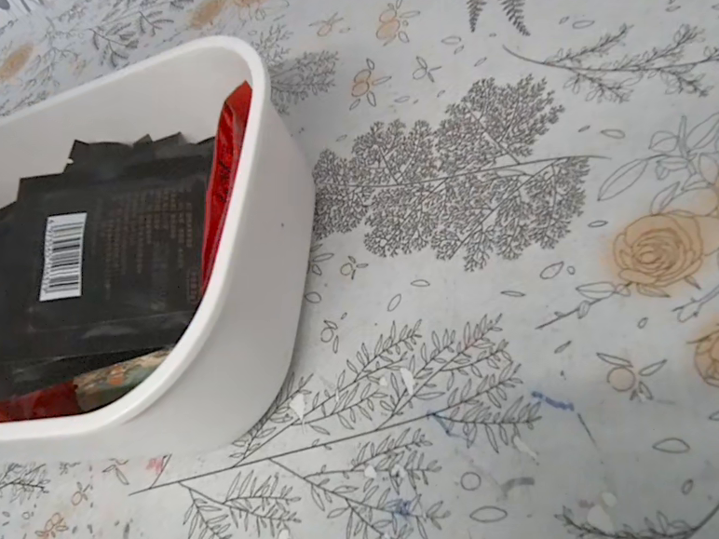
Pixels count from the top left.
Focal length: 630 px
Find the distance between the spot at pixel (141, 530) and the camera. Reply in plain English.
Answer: That's 24.5 cm.
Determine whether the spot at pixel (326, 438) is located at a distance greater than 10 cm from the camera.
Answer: yep
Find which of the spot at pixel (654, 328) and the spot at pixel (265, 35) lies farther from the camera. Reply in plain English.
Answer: The spot at pixel (265, 35), by depth.
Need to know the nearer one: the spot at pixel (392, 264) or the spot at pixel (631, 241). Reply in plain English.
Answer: Pretty sure it's the spot at pixel (631, 241).
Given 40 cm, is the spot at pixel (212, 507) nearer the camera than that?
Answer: yep
